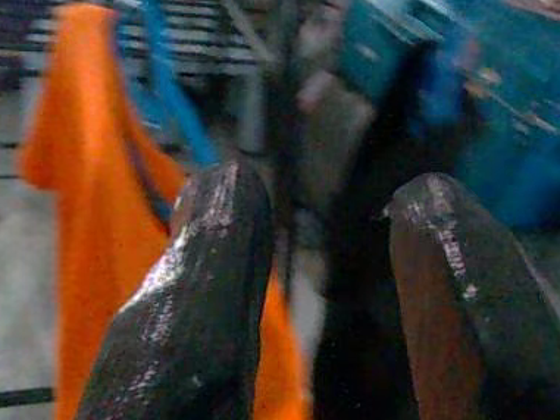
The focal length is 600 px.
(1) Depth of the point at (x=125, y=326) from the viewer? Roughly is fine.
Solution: around 0.07 m
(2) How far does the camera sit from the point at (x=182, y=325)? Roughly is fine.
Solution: around 0.06 m
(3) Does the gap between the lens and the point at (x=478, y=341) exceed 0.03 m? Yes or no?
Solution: yes
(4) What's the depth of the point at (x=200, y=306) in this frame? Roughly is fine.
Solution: around 0.07 m
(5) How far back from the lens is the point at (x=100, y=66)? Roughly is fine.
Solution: around 0.34 m
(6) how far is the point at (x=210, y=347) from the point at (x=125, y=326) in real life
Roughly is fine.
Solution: around 0.01 m
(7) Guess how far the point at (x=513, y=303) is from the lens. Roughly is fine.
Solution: around 0.07 m
